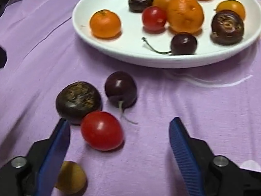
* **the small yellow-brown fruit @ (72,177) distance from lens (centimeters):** 12.0
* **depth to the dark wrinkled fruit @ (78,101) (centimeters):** 16.2
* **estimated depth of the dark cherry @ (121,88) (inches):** 6.4
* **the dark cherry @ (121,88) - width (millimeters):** 26
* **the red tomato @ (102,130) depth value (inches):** 5.4
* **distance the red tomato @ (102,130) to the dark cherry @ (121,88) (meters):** 0.040
